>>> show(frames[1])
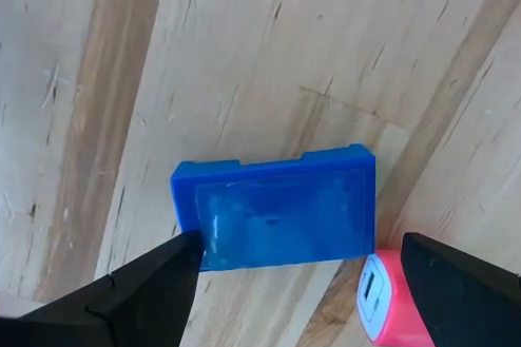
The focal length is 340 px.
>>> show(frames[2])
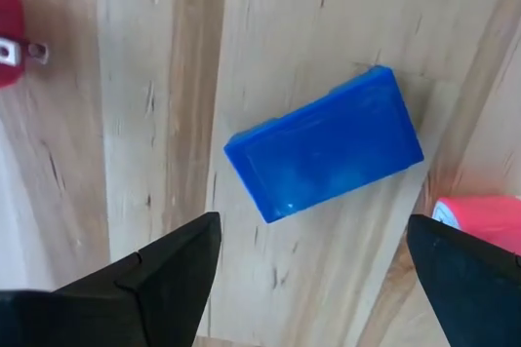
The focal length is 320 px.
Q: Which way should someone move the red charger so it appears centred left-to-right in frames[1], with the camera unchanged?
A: left
